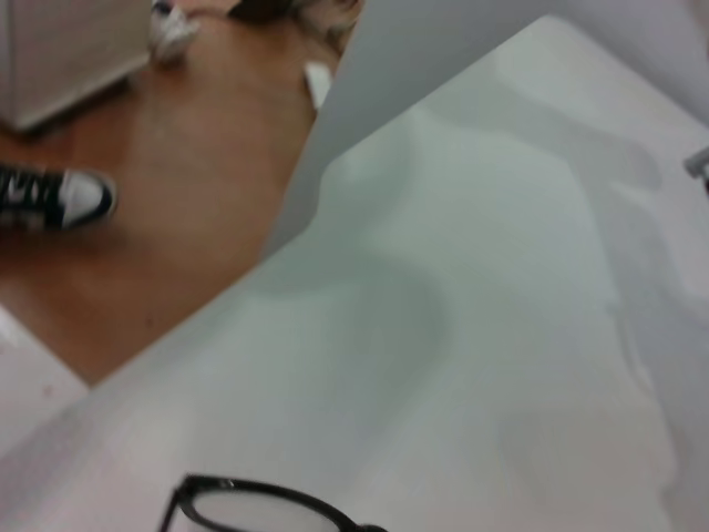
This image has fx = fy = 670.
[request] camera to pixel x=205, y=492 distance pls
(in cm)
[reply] 24.9 cm
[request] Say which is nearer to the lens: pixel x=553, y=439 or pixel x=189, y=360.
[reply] pixel x=189, y=360
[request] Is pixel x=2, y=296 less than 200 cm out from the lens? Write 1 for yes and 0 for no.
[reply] 1
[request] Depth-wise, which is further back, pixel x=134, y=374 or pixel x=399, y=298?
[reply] pixel x=399, y=298
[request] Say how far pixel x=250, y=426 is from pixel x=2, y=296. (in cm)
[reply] 73.6 cm
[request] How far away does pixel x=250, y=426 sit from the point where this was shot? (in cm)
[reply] 27.0 cm
